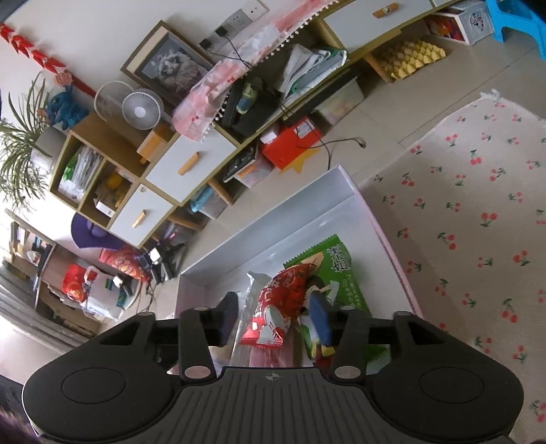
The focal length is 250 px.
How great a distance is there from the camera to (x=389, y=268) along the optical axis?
196mm

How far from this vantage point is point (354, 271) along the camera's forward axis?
0.22 metres

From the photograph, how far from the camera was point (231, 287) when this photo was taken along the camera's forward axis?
0.31 m

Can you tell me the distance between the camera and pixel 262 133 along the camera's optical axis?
96.6 cm

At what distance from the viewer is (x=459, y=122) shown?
20.4 cm

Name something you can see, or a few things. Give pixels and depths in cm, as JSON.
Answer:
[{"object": "green packet", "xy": [336, 270], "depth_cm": 18.4}, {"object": "red snack packet", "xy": [280, 301], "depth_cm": 17.6}]

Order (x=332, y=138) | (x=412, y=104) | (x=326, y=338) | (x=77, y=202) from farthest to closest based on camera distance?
(x=77, y=202) → (x=332, y=138) → (x=412, y=104) → (x=326, y=338)

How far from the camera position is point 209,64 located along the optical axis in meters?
0.92

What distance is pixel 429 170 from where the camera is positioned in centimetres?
21.5

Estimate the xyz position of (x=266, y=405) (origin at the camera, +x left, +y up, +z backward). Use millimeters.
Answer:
(1, -39, -44)

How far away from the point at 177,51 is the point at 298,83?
0.55 metres

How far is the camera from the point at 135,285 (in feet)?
4.87

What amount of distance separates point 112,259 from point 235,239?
1.34 metres

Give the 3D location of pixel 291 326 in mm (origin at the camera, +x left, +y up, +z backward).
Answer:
(-13, -76, -177)

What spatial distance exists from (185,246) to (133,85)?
851mm

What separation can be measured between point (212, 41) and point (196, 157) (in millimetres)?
511

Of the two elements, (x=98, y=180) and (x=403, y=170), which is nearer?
(x=403, y=170)

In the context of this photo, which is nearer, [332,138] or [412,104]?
[412,104]
